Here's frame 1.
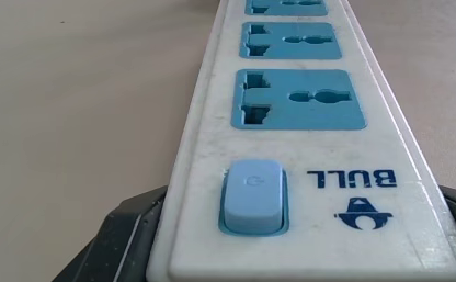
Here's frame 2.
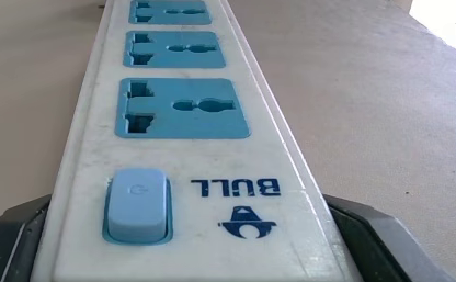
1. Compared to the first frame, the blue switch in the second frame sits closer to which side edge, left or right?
left
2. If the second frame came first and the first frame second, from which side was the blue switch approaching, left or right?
left
